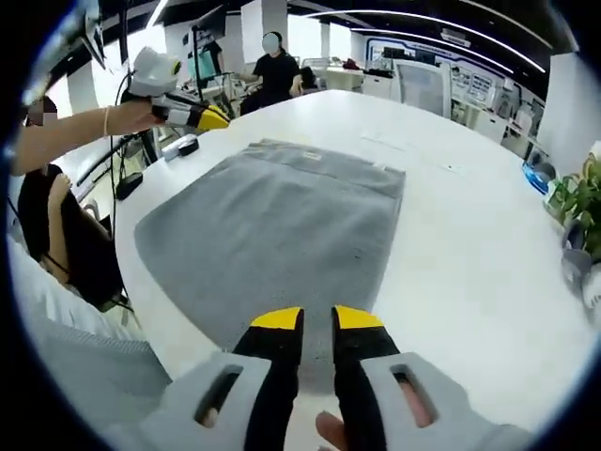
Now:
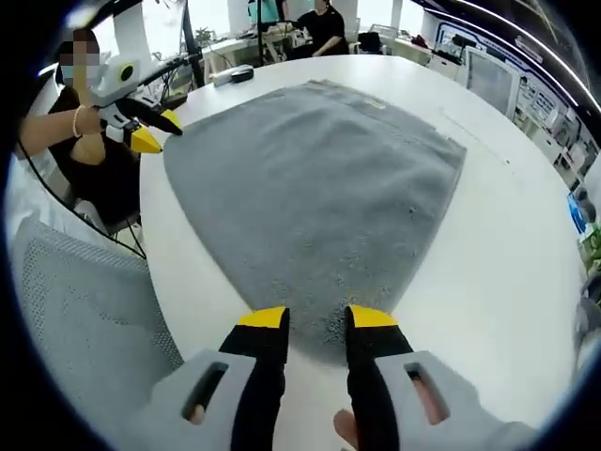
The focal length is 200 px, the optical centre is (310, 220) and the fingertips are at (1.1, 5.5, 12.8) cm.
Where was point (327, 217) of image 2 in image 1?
[285, 278]
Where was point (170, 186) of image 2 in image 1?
[150, 273]
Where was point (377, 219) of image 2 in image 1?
[328, 269]
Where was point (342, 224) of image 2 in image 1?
[299, 280]
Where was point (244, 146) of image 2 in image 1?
[204, 228]
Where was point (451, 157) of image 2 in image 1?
[389, 188]
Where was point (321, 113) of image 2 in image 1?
[265, 180]
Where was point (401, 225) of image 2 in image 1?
[351, 269]
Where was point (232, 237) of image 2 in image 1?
[212, 311]
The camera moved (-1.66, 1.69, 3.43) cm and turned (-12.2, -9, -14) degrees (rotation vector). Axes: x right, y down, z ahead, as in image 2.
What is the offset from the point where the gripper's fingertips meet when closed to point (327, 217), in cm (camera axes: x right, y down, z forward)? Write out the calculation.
Match in image 1: (285, 278)
Lens distortion: too large to triangulate
Depth by eye ≈ 17.3 cm
Right of the camera = (x - centre x) × depth / focal length = (327 - 310) × 17.3 / 200 = 1.5 cm
Down from the camera = (y - centre y) × depth / focal length = (217 - 220) × 17.3 / 200 = -0.3 cm
Offset = (right, down, depth) - fingertips = (1.5, -0.3, 17.3) - (1.1, 5.5, 12.8) = (0.4, -5.8, 4.5) cm
Between the fingers? no
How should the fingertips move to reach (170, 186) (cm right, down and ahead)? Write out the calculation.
Match in image 1: (150, 273)
Lens distortion: too large to triangulate
Depth by eye ≈ 20.2 cm
Right of the camera ≈ -17.6 cm
Down from the camera ≈ -4.2 cm
Offset = (right, down, depth) - fingertips = (-17.6, -4.2, 20.2) - (1.1, 5.5, 12.8) = (-18.7, -9.7, 7.4) cm
Between the fingers? no
